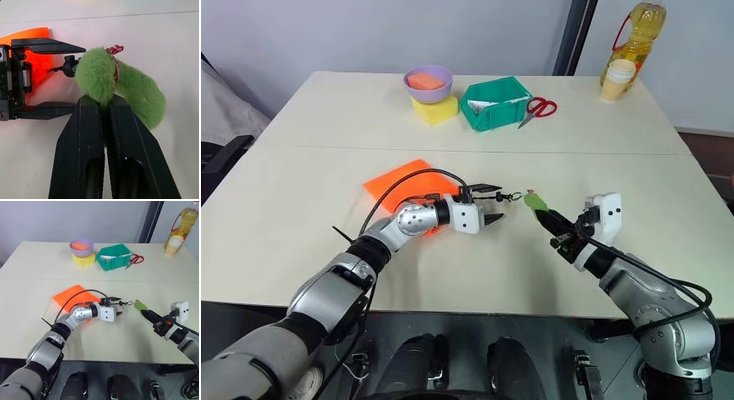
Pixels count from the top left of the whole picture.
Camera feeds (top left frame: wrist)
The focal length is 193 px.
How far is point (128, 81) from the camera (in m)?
0.109
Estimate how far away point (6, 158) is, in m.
0.205
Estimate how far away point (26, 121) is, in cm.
23.1
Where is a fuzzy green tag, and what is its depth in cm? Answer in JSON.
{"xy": [121, 85], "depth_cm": 10.9}
